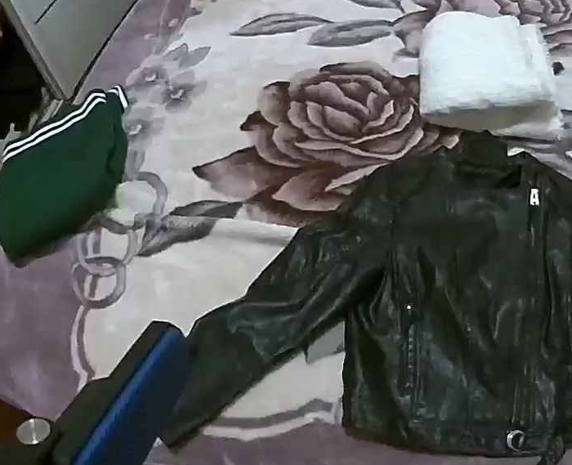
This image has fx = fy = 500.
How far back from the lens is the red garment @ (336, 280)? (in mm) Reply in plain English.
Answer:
This image doesn't seem to have a red garment in it.
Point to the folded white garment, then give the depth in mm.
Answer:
(484, 74), 803mm
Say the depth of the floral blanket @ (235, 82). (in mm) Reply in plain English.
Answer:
1018mm from the camera.
